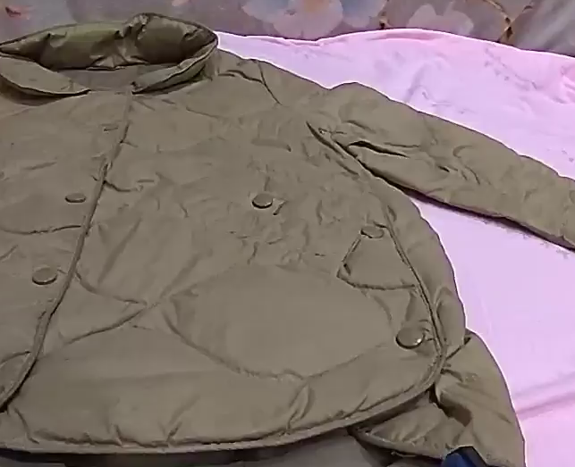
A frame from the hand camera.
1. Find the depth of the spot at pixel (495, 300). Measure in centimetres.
33.4 cm
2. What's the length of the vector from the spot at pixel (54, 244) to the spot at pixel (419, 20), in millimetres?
698 mm
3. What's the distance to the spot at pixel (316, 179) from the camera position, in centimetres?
40.1 cm
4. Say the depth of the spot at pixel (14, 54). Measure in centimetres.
57.1 cm
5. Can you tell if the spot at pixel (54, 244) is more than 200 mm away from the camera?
yes
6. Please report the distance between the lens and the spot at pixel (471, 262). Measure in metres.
0.370 m
